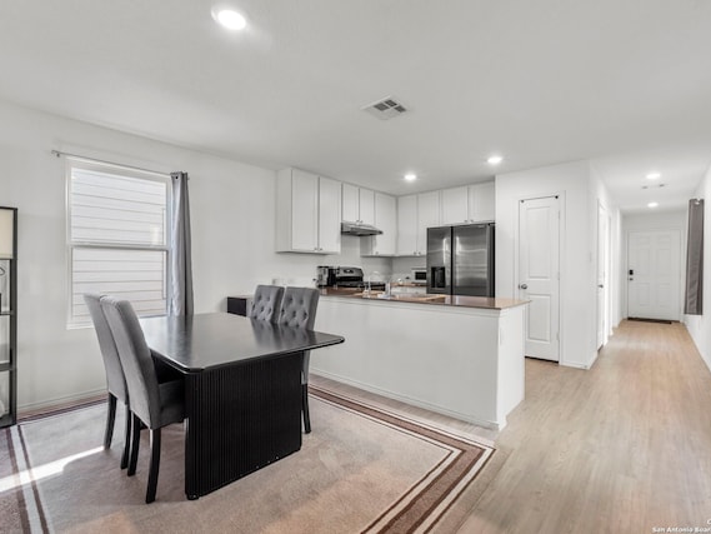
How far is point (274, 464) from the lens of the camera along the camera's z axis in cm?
213

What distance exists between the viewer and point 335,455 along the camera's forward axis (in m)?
2.23

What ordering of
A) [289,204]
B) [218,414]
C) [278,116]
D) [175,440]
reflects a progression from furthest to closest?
1. [289,204]
2. [278,116]
3. [175,440]
4. [218,414]

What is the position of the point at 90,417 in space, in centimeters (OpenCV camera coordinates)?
(-203, 115, 279)

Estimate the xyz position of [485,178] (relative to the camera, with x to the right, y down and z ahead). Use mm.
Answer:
(1804, -1232, 4990)

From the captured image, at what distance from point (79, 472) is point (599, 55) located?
380 cm

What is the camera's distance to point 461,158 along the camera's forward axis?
13.4 feet

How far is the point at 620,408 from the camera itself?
3001mm

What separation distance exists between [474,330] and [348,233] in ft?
11.5

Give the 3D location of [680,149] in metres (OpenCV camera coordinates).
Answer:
(3.31, -1.20, 3.64)

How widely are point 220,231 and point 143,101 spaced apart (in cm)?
165

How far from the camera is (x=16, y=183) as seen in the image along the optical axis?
9.42ft

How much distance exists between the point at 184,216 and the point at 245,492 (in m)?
2.71

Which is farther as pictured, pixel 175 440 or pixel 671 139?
pixel 671 139

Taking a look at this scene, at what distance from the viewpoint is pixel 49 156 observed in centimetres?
302

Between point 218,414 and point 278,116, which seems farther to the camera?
point 278,116

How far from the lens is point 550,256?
4.38 m

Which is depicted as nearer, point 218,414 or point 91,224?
point 218,414

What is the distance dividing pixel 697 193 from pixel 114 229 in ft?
25.0

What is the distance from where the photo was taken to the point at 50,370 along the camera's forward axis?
9.96ft

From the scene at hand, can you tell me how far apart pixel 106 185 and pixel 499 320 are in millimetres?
3626

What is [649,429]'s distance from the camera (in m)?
2.61

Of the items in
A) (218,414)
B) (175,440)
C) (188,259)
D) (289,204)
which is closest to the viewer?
(218,414)
